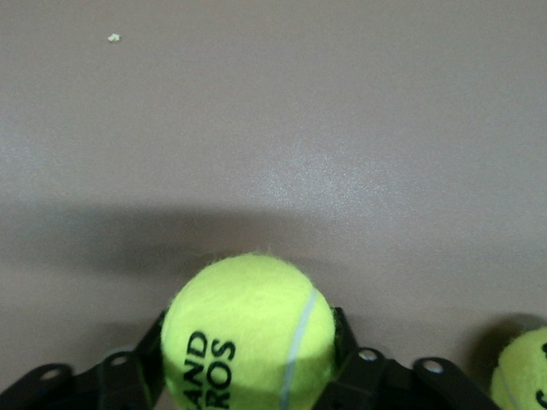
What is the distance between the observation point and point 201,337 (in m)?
0.111

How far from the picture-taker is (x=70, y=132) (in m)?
0.159

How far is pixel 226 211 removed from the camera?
6.36 inches

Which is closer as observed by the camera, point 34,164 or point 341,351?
point 341,351

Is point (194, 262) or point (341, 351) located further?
point (194, 262)

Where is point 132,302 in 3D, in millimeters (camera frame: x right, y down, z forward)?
(-69, 46, 157)

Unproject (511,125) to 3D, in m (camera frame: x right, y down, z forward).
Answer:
(0.123, -0.042, 0.170)

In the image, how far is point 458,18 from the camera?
17.1 centimetres

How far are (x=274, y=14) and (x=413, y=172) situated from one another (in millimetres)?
107

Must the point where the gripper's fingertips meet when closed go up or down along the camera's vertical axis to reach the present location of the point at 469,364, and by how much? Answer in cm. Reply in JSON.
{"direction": "down", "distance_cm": 2.0}

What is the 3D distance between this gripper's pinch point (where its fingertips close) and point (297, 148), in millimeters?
91

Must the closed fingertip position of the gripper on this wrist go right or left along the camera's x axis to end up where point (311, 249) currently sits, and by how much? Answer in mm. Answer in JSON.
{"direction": "right", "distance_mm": 29}

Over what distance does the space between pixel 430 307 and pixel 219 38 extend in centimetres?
17.1

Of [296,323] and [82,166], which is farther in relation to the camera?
[82,166]

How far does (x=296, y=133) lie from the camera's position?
16.5cm

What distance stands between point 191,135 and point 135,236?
5.6cm

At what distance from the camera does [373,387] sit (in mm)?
95

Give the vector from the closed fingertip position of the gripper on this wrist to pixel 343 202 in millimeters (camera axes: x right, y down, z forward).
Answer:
(44, -62, 1)

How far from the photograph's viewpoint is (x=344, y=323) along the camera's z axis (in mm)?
142

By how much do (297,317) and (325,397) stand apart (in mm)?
31

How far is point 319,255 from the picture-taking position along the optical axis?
0.534ft

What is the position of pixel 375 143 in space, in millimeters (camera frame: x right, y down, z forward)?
(51, -32, 167)

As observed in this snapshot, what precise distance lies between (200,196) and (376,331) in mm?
109

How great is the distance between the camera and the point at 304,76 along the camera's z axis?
0.545 feet

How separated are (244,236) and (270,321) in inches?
2.26
